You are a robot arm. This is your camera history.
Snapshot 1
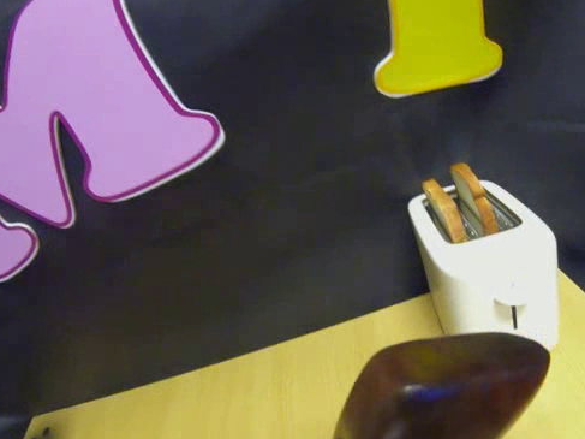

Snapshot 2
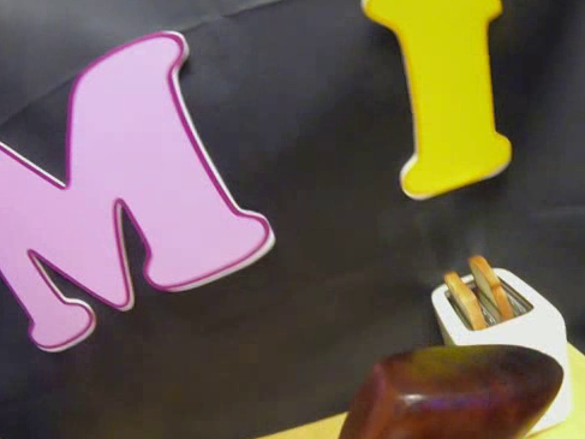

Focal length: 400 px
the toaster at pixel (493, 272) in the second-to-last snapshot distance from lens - 12.1 inches
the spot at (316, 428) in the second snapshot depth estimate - 20.9 inches
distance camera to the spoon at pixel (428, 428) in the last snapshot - 1.9 inches
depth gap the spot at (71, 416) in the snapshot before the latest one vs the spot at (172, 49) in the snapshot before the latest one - 11.4 inches
